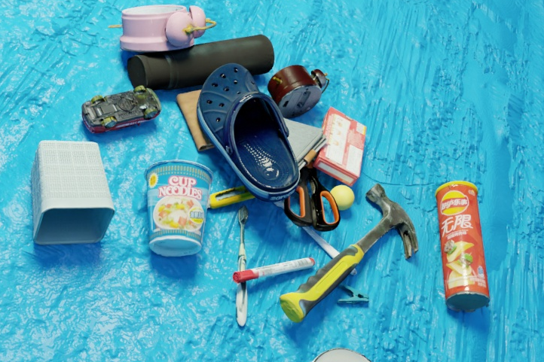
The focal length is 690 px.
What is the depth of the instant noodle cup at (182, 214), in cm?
94.5
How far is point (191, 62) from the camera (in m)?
1.093
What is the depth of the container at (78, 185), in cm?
89.3
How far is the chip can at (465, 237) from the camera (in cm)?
114.0
